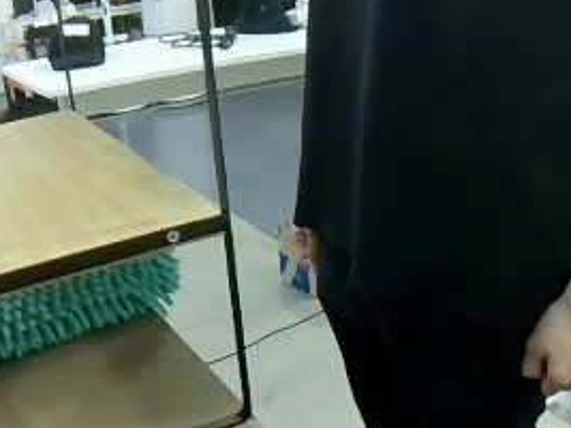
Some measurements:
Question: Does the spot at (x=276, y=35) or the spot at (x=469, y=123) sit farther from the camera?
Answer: The spot at (x=276, y=35)

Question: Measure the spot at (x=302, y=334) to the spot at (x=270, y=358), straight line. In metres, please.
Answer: 0.15 meters

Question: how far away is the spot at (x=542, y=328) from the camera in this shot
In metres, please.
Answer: 0.65 meters

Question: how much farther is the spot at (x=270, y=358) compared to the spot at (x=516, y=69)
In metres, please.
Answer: 1.59 meters

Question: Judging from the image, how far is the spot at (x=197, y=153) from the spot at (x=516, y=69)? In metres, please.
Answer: 3.33 meters

